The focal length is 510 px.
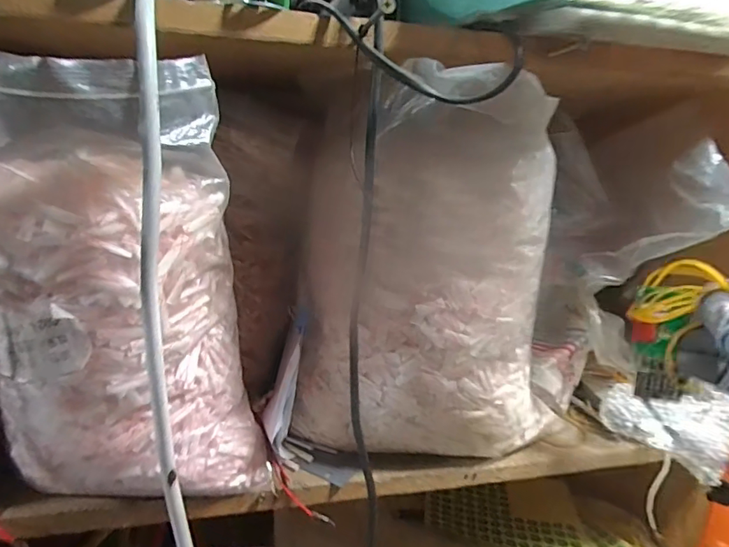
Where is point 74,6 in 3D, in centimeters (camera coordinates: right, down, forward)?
(-14.8, -13.6, 24.7)

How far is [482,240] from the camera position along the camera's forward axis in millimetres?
311

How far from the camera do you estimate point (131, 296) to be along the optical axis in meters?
0.267

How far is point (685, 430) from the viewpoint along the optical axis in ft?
1.323

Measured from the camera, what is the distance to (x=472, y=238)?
0.309 m

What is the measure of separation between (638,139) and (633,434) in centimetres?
25.1

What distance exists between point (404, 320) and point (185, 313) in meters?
0.135

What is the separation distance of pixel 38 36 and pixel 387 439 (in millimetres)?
327

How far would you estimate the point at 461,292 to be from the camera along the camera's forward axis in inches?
12.63

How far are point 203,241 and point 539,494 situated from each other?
48.0 cm

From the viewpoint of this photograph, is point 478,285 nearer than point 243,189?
Yes

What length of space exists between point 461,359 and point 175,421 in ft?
0.602

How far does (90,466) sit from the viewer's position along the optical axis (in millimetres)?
292

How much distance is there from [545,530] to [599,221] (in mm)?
308

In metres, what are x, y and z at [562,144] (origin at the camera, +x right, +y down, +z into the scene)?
(0.165, -0.108, 0.438)

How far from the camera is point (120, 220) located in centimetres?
26.3

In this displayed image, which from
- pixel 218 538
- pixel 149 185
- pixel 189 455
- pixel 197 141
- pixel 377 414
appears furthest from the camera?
pixel 218 538

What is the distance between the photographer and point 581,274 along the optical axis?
1.455ft

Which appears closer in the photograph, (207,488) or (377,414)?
(207,488)

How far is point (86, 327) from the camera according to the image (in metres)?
0.260

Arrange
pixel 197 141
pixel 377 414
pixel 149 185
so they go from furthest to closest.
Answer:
pixel 377 414 > pixel 197 141 > pixel 149 185

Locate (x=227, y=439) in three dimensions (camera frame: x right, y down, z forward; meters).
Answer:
(-0.091, 0.110, 0.328)

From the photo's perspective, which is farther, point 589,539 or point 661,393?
point 589,539
